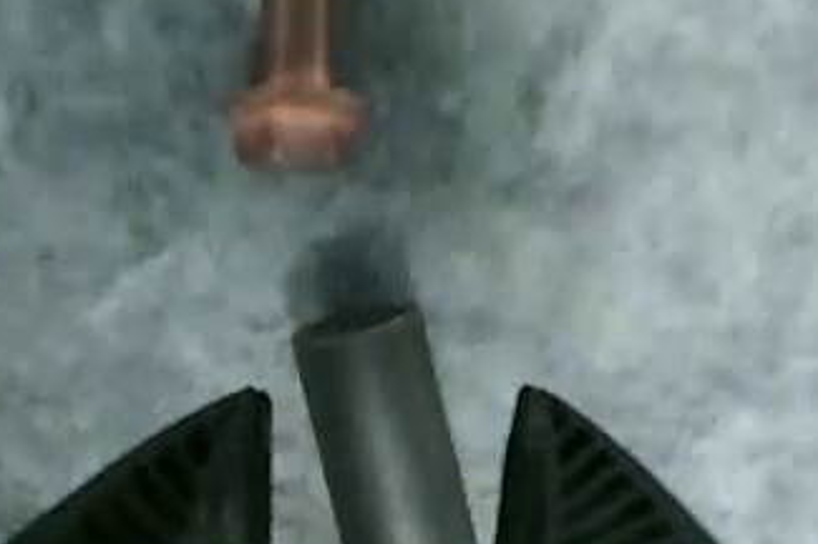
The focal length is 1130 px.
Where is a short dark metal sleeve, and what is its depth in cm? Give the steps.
Pixel: (381, 436)
Endpoints: (320, 460), (449, 427)
Apparent size = sqrt((449 - 320)^2 + (460 - 427)^2) = 133 px
Real size ≈ 1.6 cm
Depth = focal length * real size / apparent size = 1130 * 1.6 / 133 = 13.6 cm
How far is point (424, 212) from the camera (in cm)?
15.6
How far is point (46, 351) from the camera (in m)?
0.153
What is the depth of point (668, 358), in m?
0.159
